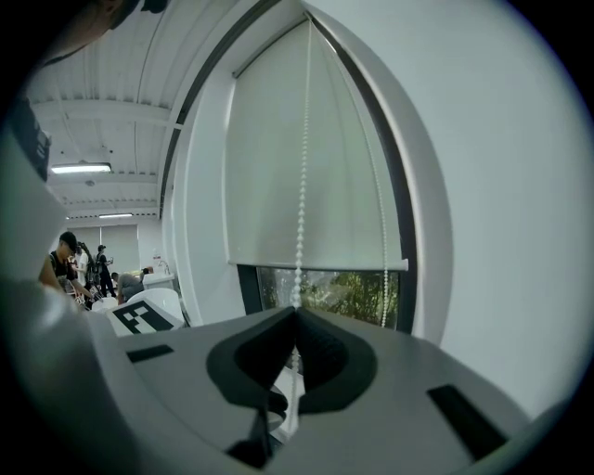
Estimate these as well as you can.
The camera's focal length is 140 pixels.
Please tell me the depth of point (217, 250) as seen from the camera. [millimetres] ~649 millimetres
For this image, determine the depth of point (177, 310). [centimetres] ~109.0 centimetres
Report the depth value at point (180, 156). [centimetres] ~113.4 centimetres
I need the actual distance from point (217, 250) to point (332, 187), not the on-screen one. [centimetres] ~61.7 centimetres
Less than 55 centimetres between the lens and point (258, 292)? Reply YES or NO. NO
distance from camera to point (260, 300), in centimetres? ~80.3 centimetres
